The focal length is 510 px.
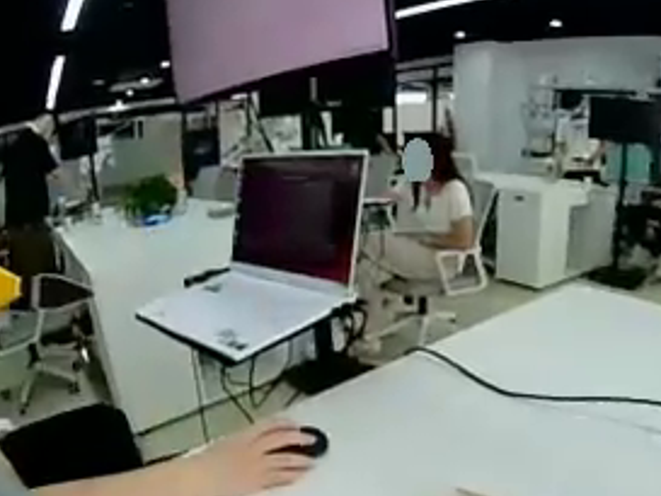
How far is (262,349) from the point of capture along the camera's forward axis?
2.368 ft

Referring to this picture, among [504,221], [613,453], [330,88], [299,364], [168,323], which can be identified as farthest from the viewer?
[504,221]

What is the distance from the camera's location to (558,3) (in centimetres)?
546.6

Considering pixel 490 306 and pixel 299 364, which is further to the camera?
pixel 490 306

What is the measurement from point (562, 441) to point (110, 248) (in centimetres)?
239.2

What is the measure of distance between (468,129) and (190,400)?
17.304 feet

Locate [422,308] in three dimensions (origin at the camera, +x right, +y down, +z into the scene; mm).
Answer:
(465, 304, 2545)

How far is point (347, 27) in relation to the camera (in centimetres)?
69.5

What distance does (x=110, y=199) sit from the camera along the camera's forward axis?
15.892 ft

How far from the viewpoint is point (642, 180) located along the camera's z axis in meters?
3.731

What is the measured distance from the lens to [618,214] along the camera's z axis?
13.231 feet

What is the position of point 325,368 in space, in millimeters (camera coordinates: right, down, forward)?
(-28, 560, 2348)

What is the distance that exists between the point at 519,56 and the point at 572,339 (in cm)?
657.4

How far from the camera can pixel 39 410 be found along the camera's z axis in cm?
240.9

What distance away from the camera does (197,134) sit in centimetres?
509.4

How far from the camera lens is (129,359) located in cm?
211.4

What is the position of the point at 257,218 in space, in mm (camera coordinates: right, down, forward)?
(-147, -61, 1032)

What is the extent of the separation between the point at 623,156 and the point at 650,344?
11.537 feet

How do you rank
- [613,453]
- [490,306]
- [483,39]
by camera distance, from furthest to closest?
[483,39] > [490,306] > [613,453]

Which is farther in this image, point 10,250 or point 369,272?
point 10,250

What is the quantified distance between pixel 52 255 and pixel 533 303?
3.650 meters

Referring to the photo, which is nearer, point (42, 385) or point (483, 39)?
point (42, 385)

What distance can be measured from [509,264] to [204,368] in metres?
2.532
